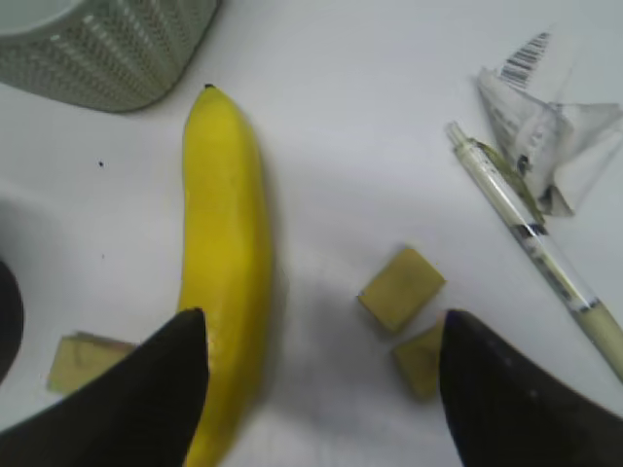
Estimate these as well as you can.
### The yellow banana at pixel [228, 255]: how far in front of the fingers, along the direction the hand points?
61 mm ahead.

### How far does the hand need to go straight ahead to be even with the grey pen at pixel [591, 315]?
Approx. 70 mm.

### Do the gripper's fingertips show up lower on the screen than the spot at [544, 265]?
Yes.

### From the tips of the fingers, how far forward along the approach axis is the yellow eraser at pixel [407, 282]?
Still 75 mm.

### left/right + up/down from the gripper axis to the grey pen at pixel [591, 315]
The alignment correction needed for the grey pen at pixel [591, 315] in gripper coordinates is 112 mm to the right and 37 mm down.

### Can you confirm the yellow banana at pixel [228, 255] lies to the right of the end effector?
no

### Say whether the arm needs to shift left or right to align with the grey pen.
Easy: right.

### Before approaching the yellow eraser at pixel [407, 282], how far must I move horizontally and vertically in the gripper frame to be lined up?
Move the gripper 37 mm to the right and 25 mm down.

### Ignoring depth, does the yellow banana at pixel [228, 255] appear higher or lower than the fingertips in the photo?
The yellow banana at pixel [228, 255] is higher in the photo.

